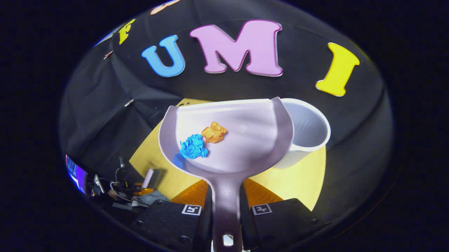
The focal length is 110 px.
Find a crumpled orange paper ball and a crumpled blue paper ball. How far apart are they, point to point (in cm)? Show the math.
Crumpled orange paper ball: at (214, 132), depth ~ 17.7 cm
Crumpled blue paper ball: at (193, 147), depth ~ 16.9 cm
Offset in the image plane ~ 4.2 cm
Depth offset = 17.7 - 16.9 = 0.8 cm
Total distance = sqrt(offset in the image plane**2 + depth offset**2) = sqrt(4.2**2 + 0.8**2) = 4.3 cm
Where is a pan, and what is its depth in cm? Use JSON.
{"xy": [245, 140], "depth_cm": 17.2}
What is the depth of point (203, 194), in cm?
9.2
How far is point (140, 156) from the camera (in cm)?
47.2
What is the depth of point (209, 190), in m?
0.099
